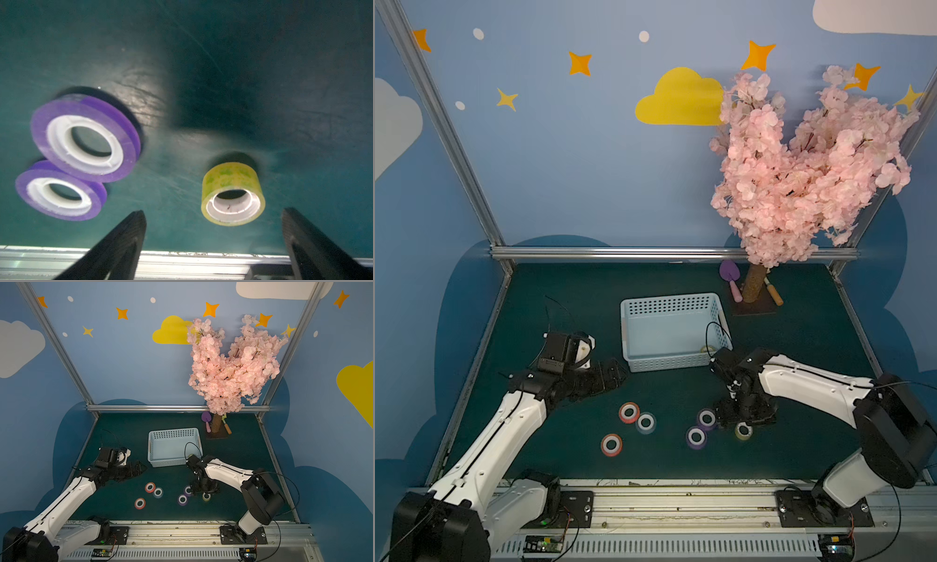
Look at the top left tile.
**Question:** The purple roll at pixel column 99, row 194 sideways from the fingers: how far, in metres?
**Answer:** 0.081 metres to the left

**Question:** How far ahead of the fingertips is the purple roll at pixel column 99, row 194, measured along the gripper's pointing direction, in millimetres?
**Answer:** 21 millimetres

